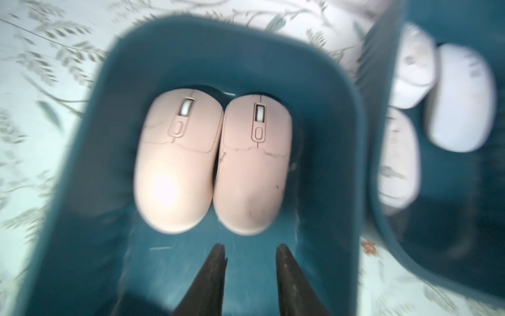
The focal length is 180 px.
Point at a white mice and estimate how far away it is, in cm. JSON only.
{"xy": [181, 132], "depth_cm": 13.6}
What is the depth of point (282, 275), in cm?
8.2
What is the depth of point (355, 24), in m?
0.212
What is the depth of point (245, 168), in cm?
12.9
